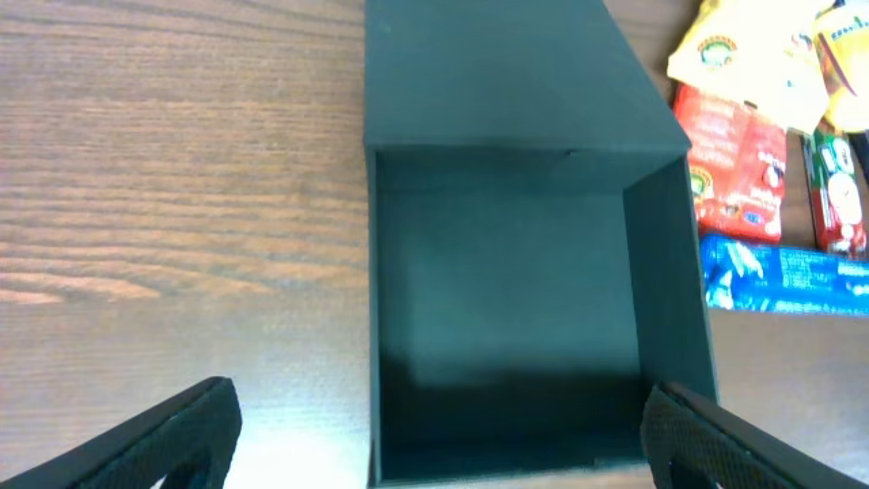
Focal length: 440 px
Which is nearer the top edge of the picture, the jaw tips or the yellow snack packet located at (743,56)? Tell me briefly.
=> The yellow snack packet located at (743,56) is nearer the top of the picture than the jaw tips.
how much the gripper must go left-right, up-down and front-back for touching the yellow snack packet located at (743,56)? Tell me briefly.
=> Should be 229 mm right, 55 mm up and 286 mm forward.
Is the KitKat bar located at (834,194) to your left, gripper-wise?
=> no
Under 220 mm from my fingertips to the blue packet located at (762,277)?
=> no
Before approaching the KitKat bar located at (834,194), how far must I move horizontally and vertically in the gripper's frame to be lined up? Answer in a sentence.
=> Aligning the claw with the KitKat bar located at (834,194) in the gripper's frame takes 316 mm right and 45 mm down.
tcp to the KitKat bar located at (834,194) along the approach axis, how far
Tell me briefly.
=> About 259 mm, forward only.
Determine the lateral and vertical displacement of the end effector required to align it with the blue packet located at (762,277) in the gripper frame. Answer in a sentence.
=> The in-plane displacement from the gripper axis to the blue packet located at (762,277) amounts to 229 mm right and 84 mm down.
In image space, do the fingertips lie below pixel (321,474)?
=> No.
